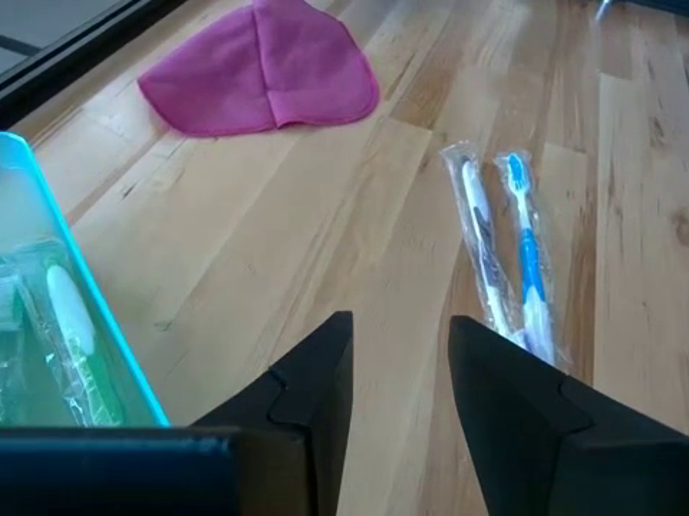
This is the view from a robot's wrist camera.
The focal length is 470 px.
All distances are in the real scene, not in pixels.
> Please determine how far apart the spot at pixel <656, 356> and the spot at pixel <104, 88> are. Tell me briefly.
Around 425 mm.
> How far is the spot at pixel <2, 27> from where the picture was taken? Tell me briefly.
Somewhere near 1996 mm.
> What depth does the camera see the spot at pixel <104, 88> at? Tell me briefly.
Roughly 366 mm from the viewpoint.
> I need to know: is the spot at pixel <464, 459> nearer the camera than the spot at pixel <309, 350> is?
no
> What's the camera depth reading for the spot at pixel <656, 356>? Tell me briefly.
256 mm.
> Between the spot at pixel <549, 449> and the spot at pixel <521, 311>, which is at greater depth? Tell me briefly.
My answer is the spot at pixel <521, 311>.
